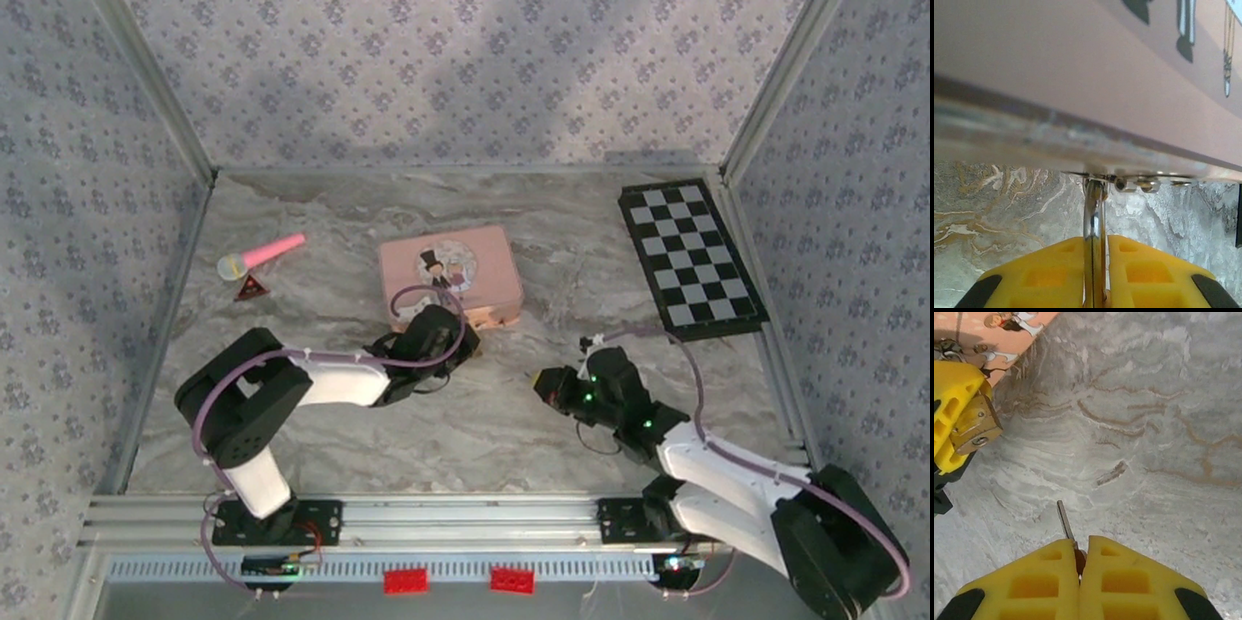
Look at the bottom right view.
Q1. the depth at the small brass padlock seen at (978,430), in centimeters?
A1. 17 cm

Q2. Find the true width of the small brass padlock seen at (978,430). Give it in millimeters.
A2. 30 mm

